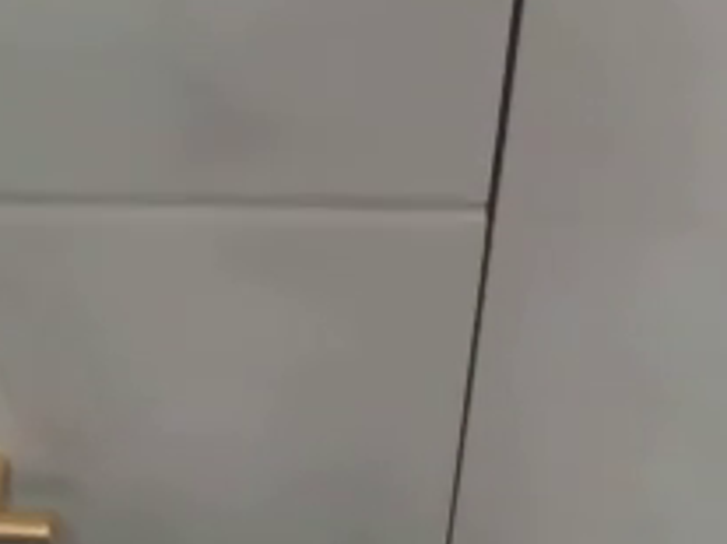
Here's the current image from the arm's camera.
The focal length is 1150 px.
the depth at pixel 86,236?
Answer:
approx. 13.5 inches
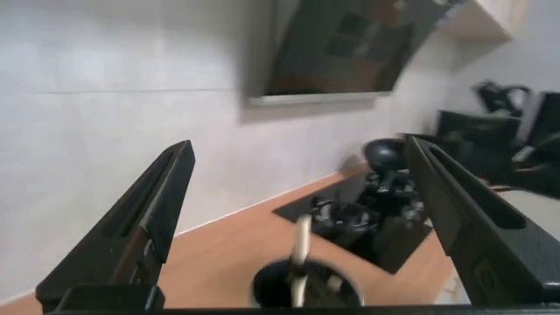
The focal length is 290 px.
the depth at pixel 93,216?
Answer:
approx. 27.2 inches
